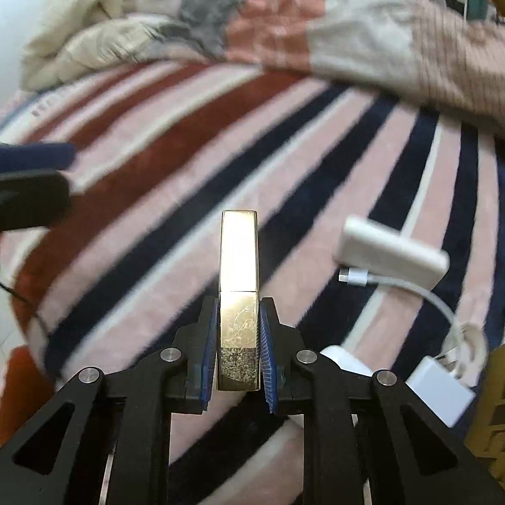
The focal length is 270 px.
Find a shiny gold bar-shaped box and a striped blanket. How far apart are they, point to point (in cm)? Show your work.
Shiny gold bar-shaped box: pixel (238, 288), depth ≈ 11.3 cm
Striped blanket: pixel (320, 150), depth ≈ 24.8 cm
Offset across the image ≈ 13.8 cm
Depth offset = 24.8 - 11.3 = 13.5 cm
Straight-line distance = sqrt(offset across the image^2 + depth offset^2) = sqrt(13.8^2 + 13.5^2) = 19.3 cm
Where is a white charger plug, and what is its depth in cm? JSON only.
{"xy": [440, 388], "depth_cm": 10.7}
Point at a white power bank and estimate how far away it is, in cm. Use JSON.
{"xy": [392, 252], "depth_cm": 15.1}
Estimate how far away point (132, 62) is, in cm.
44.9
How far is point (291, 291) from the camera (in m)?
0.174
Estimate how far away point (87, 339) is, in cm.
16.5
